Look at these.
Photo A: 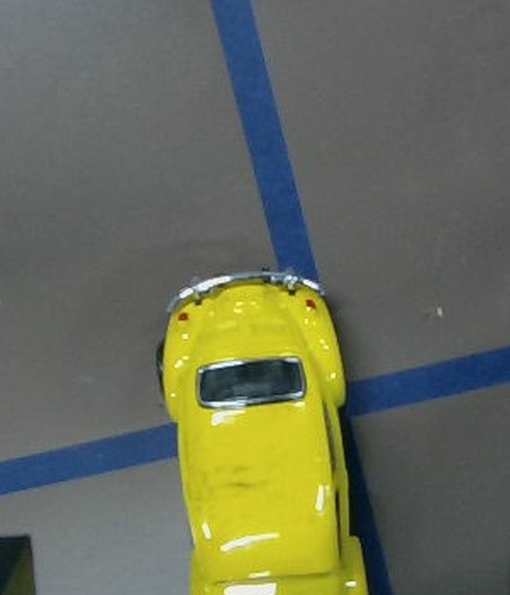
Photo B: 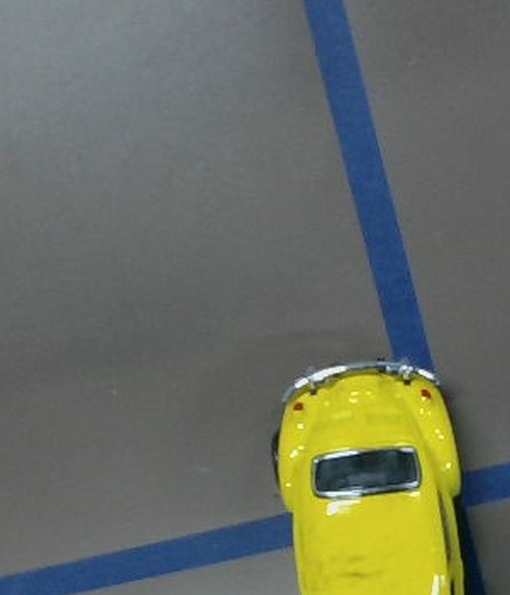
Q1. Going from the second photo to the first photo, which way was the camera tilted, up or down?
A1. down

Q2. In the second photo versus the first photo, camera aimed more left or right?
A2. left

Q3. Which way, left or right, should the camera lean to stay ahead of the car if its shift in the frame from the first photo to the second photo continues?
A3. right

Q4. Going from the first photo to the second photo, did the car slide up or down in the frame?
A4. down

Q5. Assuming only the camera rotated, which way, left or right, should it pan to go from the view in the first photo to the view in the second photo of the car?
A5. left

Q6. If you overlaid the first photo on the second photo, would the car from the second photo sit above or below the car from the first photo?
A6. below

